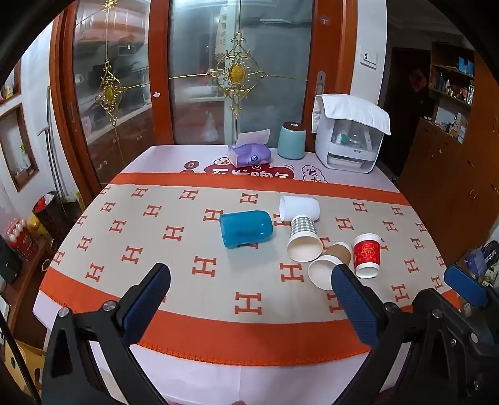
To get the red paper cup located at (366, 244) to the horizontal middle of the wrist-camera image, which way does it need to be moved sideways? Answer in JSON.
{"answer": "left"}
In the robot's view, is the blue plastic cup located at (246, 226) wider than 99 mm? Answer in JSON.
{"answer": false}
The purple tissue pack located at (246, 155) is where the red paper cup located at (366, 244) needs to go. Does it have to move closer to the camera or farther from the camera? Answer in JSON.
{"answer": "farther"}
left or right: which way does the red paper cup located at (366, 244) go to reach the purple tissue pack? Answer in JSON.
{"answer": "left"}
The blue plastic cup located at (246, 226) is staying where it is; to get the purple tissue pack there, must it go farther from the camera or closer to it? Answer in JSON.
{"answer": "closer"}
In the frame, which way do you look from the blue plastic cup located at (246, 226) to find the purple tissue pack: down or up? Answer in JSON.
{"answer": "up"}
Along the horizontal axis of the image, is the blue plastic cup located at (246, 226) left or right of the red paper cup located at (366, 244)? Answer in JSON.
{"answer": "left"}
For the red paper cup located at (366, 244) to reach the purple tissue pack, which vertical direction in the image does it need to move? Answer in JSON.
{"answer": "up"}
